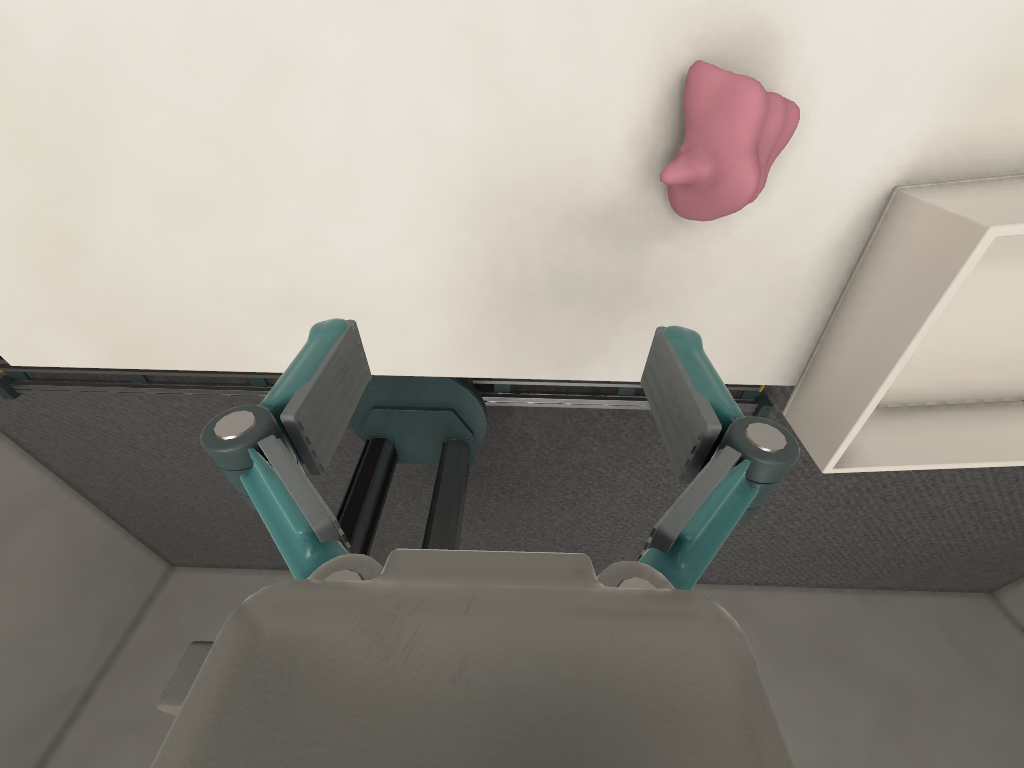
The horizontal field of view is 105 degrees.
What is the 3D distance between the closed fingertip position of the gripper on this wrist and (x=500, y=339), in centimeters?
29.1

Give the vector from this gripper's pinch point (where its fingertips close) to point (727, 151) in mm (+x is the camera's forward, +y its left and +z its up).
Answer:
(106, -134, 131)

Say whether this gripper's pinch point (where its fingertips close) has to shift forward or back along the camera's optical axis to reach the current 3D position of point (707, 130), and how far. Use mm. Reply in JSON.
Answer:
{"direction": "forward", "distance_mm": 114}

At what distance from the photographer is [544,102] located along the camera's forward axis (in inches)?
11.23

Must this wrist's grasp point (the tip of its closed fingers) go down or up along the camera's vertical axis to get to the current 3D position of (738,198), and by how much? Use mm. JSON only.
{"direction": "up", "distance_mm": 105}

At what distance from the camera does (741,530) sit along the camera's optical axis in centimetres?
206.5

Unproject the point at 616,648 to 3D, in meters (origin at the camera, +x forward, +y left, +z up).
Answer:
(0.048, -0.013, -0.032)

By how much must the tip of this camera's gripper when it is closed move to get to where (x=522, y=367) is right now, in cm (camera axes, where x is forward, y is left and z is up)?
(31.3, -1.4, 0.7)

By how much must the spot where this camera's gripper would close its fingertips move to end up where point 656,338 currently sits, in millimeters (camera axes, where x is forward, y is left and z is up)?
(-10, -48, 3)

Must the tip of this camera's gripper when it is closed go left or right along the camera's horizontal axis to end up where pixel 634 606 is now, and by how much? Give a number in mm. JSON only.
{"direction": "right", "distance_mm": 18}

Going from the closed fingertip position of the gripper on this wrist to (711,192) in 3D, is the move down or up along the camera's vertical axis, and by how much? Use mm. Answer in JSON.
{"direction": "up", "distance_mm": 114}

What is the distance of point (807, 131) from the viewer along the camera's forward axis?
0.293 meters

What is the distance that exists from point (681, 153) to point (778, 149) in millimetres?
61

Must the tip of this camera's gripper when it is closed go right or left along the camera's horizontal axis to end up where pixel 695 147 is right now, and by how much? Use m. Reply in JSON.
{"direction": "right", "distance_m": 0.122}

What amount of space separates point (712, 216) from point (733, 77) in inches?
3.06

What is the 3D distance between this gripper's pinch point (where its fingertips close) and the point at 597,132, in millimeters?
248

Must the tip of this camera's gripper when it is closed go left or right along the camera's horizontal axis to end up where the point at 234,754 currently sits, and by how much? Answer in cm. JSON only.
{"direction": "left", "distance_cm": 2.6}

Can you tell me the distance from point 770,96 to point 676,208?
0.276ft

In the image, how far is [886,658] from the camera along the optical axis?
2.218m

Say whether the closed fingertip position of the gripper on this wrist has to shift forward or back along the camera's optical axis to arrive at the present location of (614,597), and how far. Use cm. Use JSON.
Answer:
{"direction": "back", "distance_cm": 8.2}
